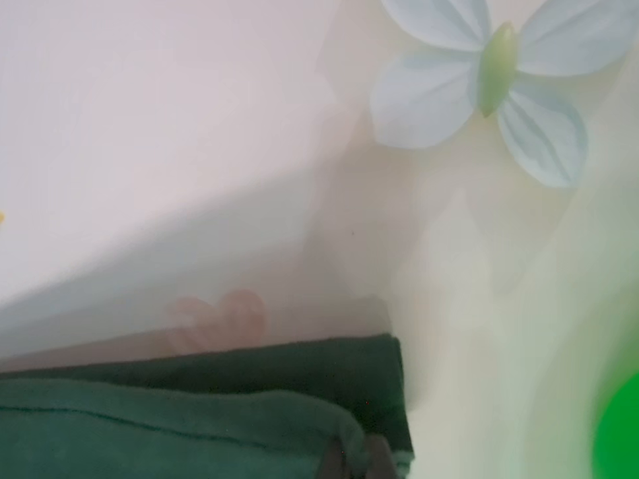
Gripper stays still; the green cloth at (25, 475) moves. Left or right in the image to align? Right.
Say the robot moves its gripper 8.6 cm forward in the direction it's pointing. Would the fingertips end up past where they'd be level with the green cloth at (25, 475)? Yes.
